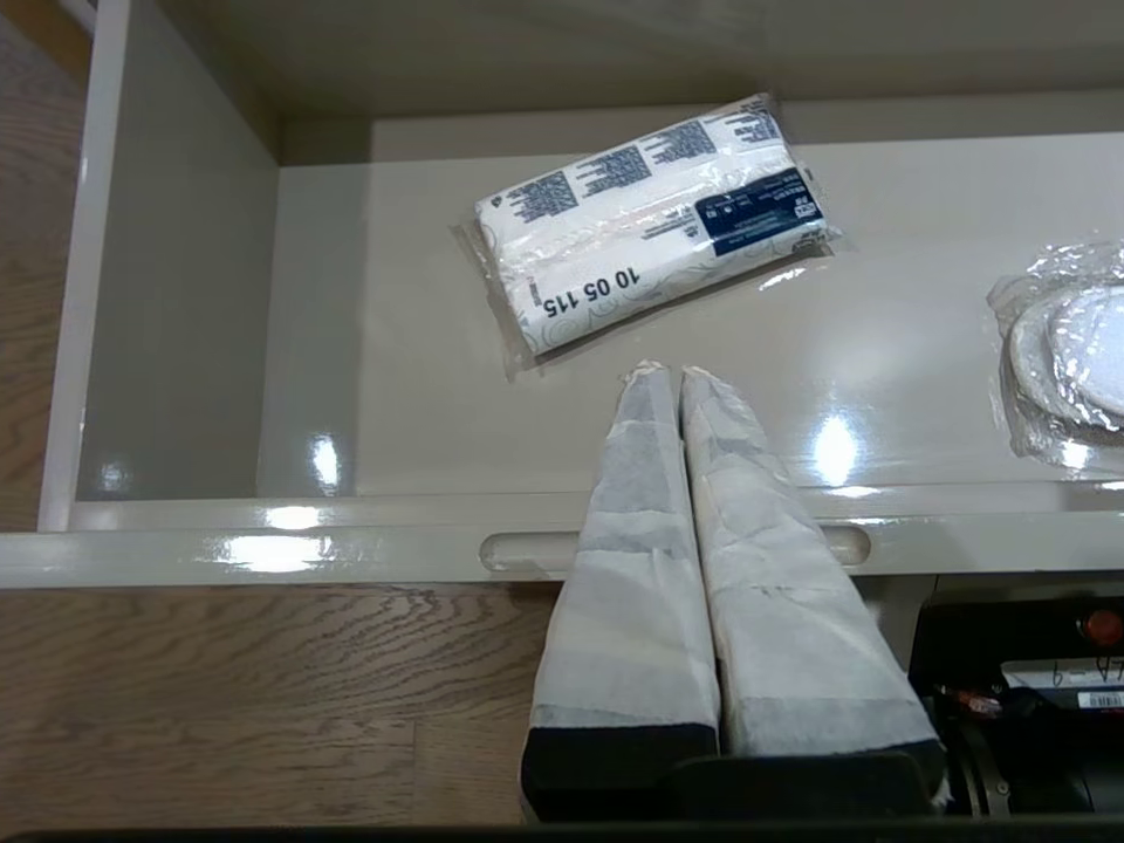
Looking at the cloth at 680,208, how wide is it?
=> 9.7 cm
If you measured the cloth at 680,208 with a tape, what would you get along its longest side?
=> 18.7 cm
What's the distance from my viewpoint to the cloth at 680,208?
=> 43.9 cm
